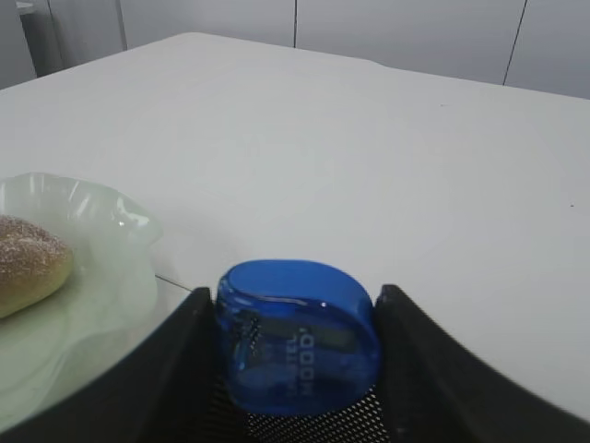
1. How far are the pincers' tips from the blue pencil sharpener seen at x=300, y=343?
About 18 millimetres
